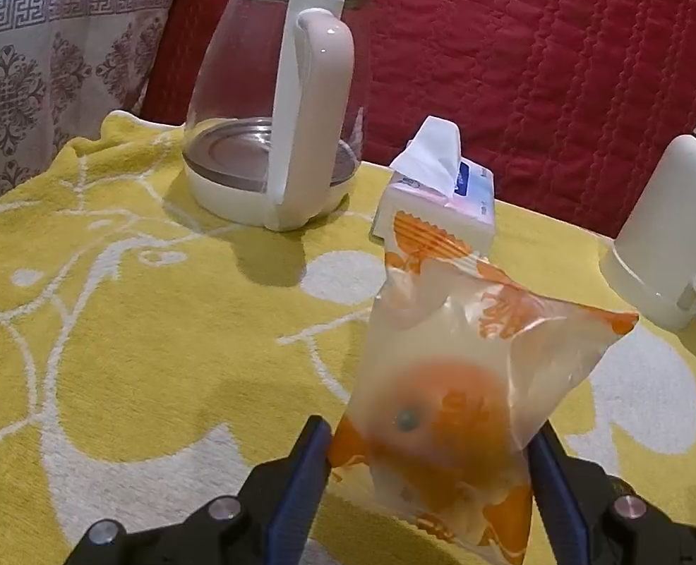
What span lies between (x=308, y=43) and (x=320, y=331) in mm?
164

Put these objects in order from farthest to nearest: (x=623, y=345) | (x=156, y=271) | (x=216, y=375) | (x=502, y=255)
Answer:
(x=502, y=255)
(x=623, y=345)
(x=156, y=271)
(x=216, y=375)

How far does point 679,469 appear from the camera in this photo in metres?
0.204

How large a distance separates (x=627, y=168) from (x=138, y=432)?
958 mm

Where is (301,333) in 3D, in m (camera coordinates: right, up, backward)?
(-0.026, -0.028, -0.244)

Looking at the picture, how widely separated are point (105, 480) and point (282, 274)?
171 millimetres

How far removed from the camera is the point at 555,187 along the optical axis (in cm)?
79.9

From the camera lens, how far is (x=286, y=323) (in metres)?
0.247

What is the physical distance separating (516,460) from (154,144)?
0.373 meters

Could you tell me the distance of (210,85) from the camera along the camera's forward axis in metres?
0.289

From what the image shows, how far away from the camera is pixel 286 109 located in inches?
9.69

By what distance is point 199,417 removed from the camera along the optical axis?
0.188 metres

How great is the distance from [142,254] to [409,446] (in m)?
0.230

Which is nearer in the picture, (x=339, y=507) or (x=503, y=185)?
(x=339, y=507)

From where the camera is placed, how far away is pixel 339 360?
0.768 feet

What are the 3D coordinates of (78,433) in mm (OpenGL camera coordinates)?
(-127, -64, -162)

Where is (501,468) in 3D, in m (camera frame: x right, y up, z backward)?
(0.033, -0.042, -0.086)

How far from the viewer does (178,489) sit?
15.8 centimetres

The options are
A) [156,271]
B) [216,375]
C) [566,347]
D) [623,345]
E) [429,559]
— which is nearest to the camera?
[566,347]

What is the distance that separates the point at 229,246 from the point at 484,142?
64.9 cm

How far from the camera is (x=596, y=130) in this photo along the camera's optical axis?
750 mm

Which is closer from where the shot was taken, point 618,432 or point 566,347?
point 566,347

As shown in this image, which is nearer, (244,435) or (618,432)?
(244,435)
